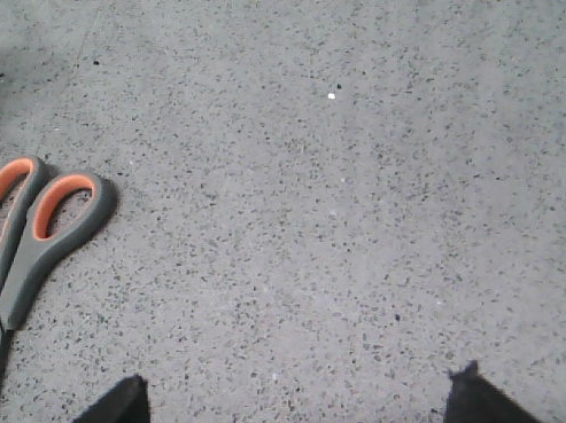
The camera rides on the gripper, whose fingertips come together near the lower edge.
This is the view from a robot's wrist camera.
How far forward must the end effector still travel before its fingertips draw even with the scissors?
[1] 17.0 cm
[2] 9.6 cm
[3] 30.2 cm
Answer:
1
State the lateral offset of the scissors with respect to the gripper tips.
[1] 14.8 cm right
[2] 14.8 cm left
Answer:
2
